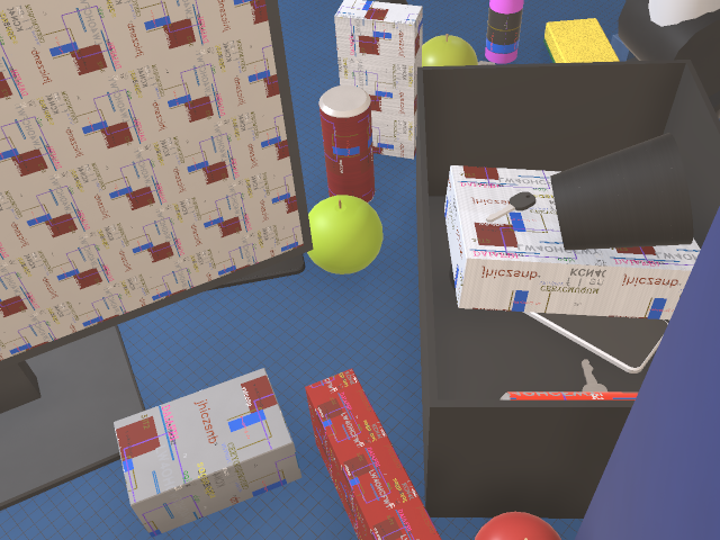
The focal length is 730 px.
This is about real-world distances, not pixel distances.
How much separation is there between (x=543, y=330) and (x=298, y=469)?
0.270m

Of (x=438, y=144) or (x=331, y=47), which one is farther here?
(x=331, y=47)

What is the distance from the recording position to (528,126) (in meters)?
0.759

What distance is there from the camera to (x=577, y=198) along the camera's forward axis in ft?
1.866

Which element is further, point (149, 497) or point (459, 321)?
point (459, 321)

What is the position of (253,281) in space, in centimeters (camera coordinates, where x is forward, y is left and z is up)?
(76.5, 11.1, -1.2)

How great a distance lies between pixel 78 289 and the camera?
59.5 cm

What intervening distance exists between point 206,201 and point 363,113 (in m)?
0.221

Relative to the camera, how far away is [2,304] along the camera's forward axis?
0.571 m

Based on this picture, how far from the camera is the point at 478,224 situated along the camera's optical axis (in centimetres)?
64.0

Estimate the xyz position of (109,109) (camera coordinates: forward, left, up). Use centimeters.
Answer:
(50.1, 17.1, 10.9)

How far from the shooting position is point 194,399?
1.980ft

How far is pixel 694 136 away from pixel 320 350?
1.321 ft

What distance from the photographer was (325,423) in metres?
0.547

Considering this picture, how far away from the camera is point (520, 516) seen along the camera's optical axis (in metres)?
0.530

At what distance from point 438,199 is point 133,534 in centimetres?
46.6

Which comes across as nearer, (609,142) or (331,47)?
(609,142)
